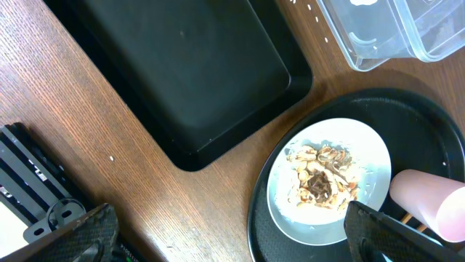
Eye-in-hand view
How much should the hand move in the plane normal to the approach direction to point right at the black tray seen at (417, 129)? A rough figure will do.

Right: 11 inches / down: 3 inches.

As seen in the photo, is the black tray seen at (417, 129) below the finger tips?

No.

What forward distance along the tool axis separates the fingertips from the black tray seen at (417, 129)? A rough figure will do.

Approx. 10 inches.

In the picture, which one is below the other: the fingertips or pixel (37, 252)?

Pixel (37, 252).

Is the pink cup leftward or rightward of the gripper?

Right.

